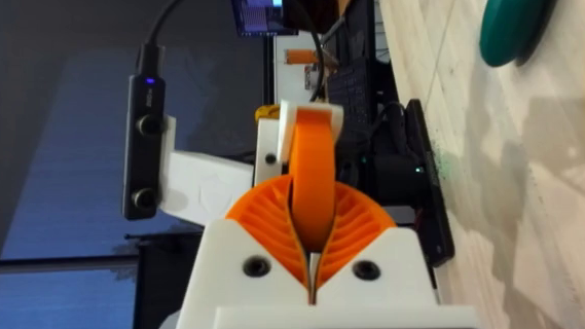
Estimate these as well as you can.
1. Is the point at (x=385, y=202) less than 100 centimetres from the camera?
yep
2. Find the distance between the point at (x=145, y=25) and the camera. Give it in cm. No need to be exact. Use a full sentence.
Seen from the camera, the point at (x=145, y=25) lies at a depth of 185 centimetres.
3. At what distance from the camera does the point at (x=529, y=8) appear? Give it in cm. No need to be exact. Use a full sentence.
Looking through the camera, the point at (x=529, y=8) is about 23 centimetres away.
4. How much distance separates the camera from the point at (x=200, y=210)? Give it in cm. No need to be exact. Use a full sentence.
The point at (x=200, y=210) lies at roughly 27 centimetres from the camera.
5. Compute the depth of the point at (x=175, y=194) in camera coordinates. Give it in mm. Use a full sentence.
In this image, the depth of the point at (x=175, y=194) is roughly 269 millimetres.
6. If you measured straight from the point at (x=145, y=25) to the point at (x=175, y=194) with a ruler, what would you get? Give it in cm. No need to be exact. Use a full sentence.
Measured point to point, the point at (x=145, y=25) and the point at (x=175, y=194) are 185 centimetres apart.
